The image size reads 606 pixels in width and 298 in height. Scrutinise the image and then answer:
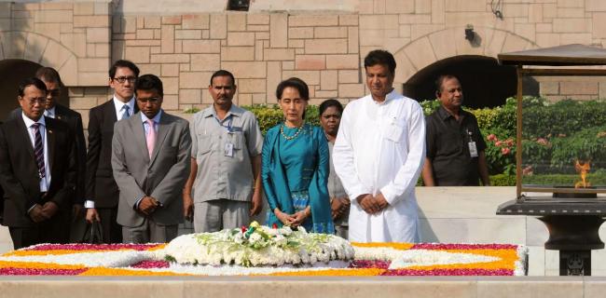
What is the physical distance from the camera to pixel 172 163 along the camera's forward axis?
11.2 meters

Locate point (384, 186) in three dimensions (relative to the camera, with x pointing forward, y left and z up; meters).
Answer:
(10.70, -0.57, -0.27)

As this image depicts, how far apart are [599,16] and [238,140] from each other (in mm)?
11344

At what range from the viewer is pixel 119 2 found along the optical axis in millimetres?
22750

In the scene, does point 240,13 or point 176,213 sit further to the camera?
point 240,13

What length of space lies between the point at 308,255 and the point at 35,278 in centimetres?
163

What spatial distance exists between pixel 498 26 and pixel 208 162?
36.4 ft

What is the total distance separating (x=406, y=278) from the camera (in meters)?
7.50

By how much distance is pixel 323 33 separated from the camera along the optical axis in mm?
22234

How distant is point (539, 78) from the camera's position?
1150 centimetres

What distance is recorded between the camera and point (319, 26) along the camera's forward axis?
72.9 feet

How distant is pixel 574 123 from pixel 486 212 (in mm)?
2449

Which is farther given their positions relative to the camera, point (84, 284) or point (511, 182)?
point (511, 182)

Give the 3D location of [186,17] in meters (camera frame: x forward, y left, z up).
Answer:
(22.47, 1.71, 1.95)

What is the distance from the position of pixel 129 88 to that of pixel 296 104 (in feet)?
5.51

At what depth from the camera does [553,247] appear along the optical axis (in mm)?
9602

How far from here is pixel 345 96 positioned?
22.1 metres

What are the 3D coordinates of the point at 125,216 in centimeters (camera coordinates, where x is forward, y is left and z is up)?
(1101, 128, -49)

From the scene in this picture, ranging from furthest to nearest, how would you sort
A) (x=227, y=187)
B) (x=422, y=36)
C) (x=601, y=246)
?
1. (x=422, y=36)
2. (x=227, y=187)
3. (x=601, y=246)

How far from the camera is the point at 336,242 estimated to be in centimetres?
879

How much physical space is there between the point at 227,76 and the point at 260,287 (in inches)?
170

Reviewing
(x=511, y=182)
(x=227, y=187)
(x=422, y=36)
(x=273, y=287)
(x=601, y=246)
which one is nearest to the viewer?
(x=273, y=287)

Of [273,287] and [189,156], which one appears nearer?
[273,287]
